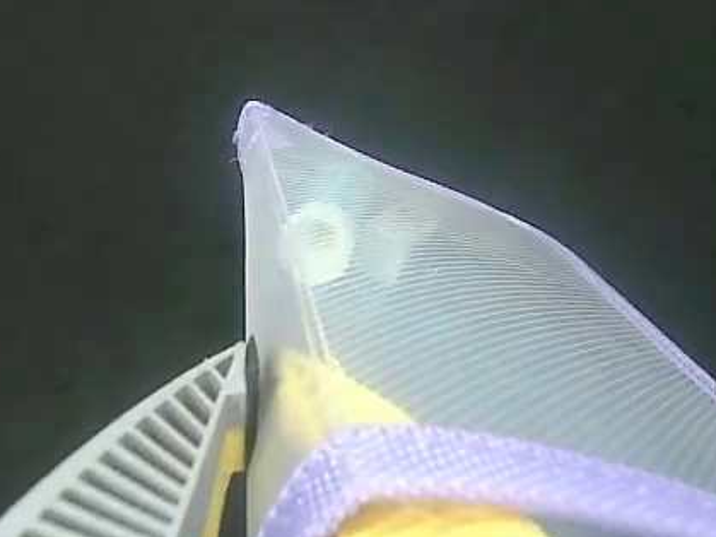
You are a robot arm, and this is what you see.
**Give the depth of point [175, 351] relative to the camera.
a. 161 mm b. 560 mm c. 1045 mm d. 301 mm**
d

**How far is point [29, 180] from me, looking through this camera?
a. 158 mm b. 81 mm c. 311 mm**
c

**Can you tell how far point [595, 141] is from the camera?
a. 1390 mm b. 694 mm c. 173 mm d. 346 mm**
d

